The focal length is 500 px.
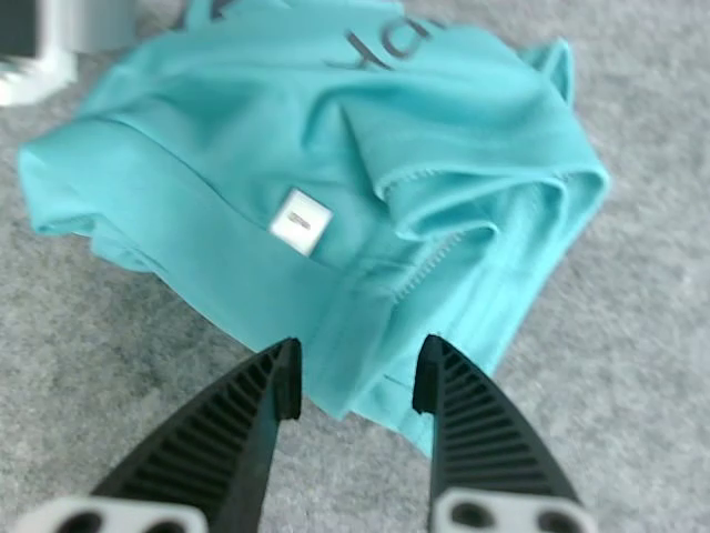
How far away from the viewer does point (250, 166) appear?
14.9 centimetres

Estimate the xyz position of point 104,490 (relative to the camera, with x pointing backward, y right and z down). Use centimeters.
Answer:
(-7.6, -3.9, 3.4)

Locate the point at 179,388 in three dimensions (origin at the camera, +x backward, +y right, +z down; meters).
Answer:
(-0.187, -0.069, 0.045)

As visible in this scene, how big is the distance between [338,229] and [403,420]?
2.50 inches

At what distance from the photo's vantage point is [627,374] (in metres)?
0.17

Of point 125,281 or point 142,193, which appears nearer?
point 142,193

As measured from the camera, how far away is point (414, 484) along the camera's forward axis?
0.562 feet

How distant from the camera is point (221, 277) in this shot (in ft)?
0.51

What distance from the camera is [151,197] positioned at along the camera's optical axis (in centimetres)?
14.6

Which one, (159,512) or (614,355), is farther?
(614,355)

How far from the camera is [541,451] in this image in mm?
89

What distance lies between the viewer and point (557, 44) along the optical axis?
0.536 feet

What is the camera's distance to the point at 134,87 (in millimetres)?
159

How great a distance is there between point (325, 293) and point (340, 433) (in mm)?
55

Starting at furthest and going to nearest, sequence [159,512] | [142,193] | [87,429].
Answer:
[87,429], [142,193], [159,512]

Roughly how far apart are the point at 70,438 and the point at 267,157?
132 millimetres

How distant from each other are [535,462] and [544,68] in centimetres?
12.5

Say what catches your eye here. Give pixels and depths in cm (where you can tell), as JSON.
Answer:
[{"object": "small white tag", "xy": [301, 220], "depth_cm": 15.5}, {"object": "teal shirt", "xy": [334, 167]}]
